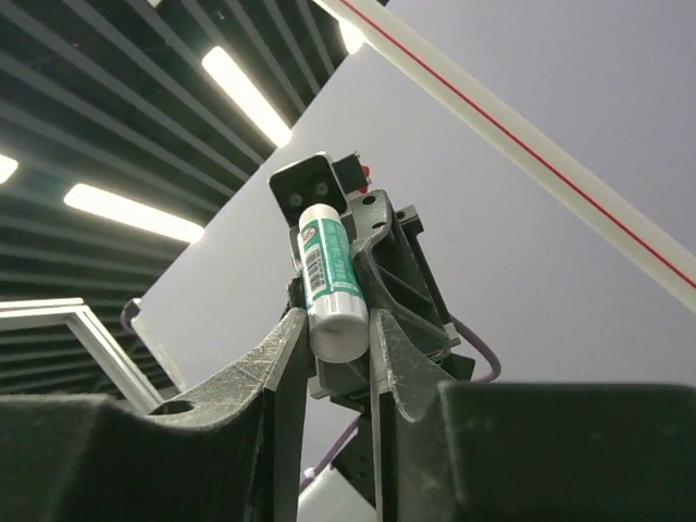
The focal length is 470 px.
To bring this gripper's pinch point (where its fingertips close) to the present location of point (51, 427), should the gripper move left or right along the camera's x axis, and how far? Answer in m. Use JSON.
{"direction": "left", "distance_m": 0.019}

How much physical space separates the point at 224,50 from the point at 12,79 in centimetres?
103.4

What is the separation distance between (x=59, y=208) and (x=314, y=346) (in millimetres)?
3118

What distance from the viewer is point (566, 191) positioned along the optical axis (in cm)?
29.3

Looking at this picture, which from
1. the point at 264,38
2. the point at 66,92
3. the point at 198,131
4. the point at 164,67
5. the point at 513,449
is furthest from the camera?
the point at 198,131

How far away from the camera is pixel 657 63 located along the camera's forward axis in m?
0.634

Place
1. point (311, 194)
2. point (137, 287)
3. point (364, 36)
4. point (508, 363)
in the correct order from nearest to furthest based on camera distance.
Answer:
1. point (311, 194)
2. point (364, 36)
3. point (508, 363)
4. point (137, 287)

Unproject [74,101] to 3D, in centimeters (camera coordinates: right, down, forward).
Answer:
(-137.8, -80.3, 239.7)

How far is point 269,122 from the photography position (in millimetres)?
3218

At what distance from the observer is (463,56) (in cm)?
70.9

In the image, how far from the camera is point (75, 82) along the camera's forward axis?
7.755 feet

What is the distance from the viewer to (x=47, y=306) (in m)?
0.797

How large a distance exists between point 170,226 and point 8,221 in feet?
3.363

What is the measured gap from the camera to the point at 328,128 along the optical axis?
2.550ft

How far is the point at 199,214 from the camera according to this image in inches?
146.23

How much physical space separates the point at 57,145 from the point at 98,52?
544mm

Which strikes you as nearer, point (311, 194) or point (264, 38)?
point (311, 194)

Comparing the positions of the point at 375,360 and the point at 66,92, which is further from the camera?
the point at 66,92

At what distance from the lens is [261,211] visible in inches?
32.19

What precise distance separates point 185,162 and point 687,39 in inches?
121.01

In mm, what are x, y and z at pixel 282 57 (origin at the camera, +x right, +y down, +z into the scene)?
(-435, -1352, 3127)

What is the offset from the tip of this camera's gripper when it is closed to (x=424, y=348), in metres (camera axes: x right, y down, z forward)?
(0.035, 0.020, 0.055)

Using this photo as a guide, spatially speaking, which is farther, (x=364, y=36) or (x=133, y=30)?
(x=133, y=30)

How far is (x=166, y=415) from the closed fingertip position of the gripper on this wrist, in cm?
8.6

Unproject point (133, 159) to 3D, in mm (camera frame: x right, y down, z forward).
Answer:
(-1320, -626, 2926)

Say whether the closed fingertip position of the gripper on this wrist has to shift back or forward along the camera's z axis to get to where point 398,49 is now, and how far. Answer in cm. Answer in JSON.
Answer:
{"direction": "forward", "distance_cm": 16.4}
